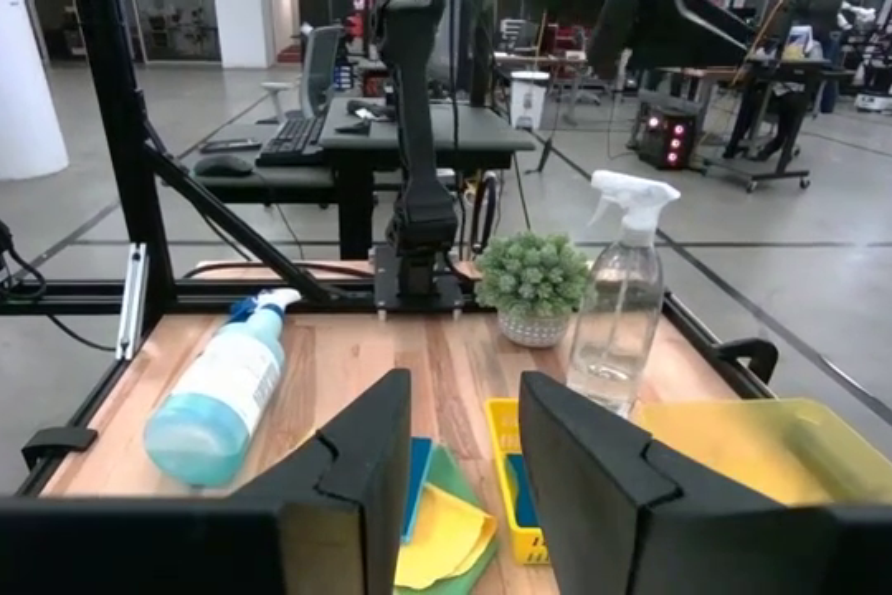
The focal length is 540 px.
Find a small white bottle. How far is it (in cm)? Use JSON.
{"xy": [202, 427], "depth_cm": 45.9}
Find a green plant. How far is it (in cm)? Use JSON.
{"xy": [532, 265], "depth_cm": 64.2}
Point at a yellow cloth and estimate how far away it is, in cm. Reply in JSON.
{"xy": [455, 529], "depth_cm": 43.9}
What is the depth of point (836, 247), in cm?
333.2
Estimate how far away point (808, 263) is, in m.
3.128
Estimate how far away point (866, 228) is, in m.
3.621
